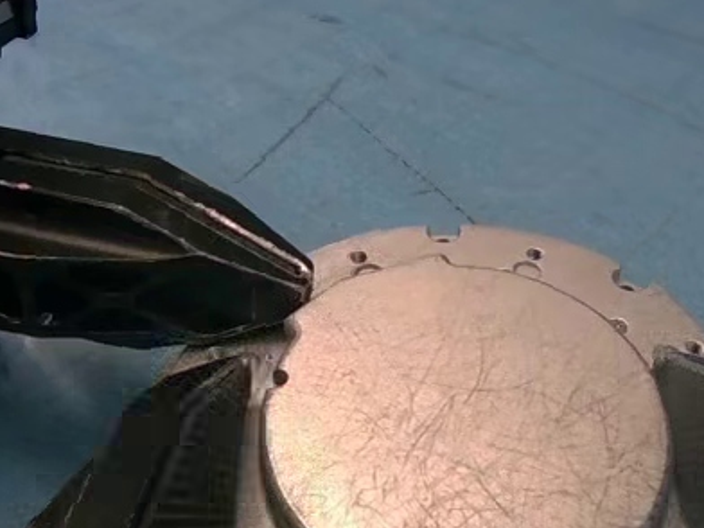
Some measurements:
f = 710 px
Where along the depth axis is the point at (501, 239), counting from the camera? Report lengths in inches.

About 5.0 inches

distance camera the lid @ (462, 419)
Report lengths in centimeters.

About 9.3 centimeters

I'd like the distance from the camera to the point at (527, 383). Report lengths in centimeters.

About 9.7 centimeters

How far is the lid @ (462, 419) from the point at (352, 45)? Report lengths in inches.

About 7.7 inches

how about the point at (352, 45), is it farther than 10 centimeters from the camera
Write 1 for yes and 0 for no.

1

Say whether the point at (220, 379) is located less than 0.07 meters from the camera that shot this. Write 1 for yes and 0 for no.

0

